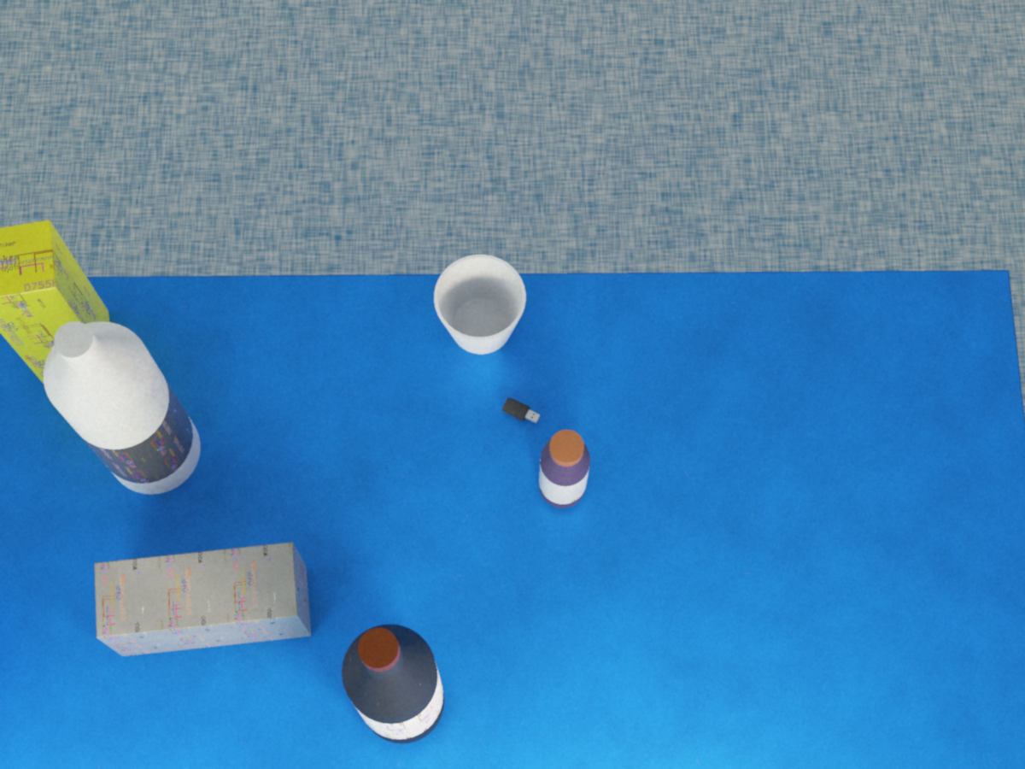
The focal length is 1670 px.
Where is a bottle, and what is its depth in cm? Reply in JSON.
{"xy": [564, 469], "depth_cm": 147.1}
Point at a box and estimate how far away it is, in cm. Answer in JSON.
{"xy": [202, 599], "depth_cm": 144.4}
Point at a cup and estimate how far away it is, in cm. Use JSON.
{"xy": [480, 302], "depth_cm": 163.6}
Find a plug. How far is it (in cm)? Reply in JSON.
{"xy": [519, 410], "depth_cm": 159.4}
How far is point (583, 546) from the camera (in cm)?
156.4
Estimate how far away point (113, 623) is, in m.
1.437
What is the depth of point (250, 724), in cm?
151.3
